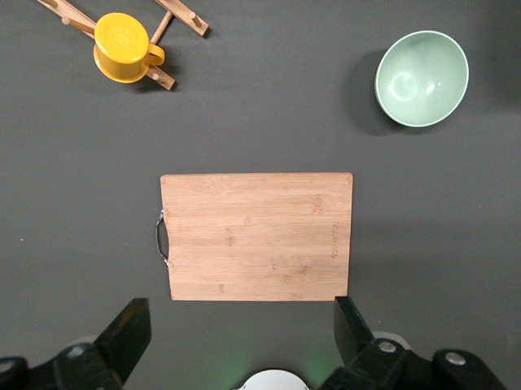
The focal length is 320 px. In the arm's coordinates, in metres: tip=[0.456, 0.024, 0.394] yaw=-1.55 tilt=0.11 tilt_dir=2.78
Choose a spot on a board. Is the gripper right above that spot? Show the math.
Board: pixel (254, 236)
Going straight down, the gripper lands at: (266, 191)
Offset right in the image ≈ -0.023 m
Offset up in the image ≈ -0.082 m
Image right, in the arm's axes = (cos(yaw), sin(yaw)) = (cos(-1.55), sin(-1.55)) = (0.021, -1.000)
Image up, in the arm's axes = (-sin(yaw), cos(yaw)) = (1.000, 0.021)
Move = offset right · image right + offset up · image up = -0.023 · (0.021, -1.000) + (-0.082) · (1.000, 0.021) = (-0.082, 0.021) m
New position = tip + move = (0.456, 0.024) + (-0.082, 0.021) = (0.374, 0.045) m
Distance to move = √((-0.082)² + 0.021²) = 0.085 m
Lined up (within 0.02 m)? 0.085 ≥ 0.02, so no
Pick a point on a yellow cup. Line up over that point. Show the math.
Yellow cup: pixel (125, 54)
Going straight down, the gripper lands at: (266, 191)
Offset right in the image ≈ -0.181 m
Offset up in the image ≈ 0.203 m
Image right, in the arm's axes = (cos(yaw), sin(yaw)) = (cos(-1.55), sin(-1.55)) = (0.021, -1.000)
Image up, in the arm's axes = (-sin(yaw), cos(yaw)) = (1.000, 0.021)
Move = offset right · image right + offset up · image up = -0.181 · (0.021, -1.000) + 0.203 · (1.000, 0.021) = (0.199, 0.185) m
New position = tip + move = (0.456, 0.024) + (0.199, 0.185) = (0.655, 0.209) m
Distance to move = √(0.199² + 0.185²) = 0.272 m
Already lined up (within 0.02 m)? 0.272 ≥ 0.02, so no
